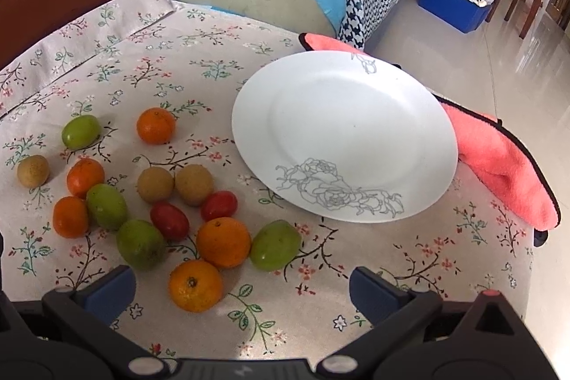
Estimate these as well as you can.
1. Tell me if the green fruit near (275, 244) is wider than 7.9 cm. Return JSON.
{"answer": false}
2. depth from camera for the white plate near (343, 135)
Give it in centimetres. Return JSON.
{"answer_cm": 27.5}
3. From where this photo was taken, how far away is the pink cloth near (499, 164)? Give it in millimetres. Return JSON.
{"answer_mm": 244}
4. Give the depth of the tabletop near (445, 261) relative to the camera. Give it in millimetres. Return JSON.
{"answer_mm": 217}
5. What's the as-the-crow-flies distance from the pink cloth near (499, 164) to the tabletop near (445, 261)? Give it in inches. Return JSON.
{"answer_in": 4.9}
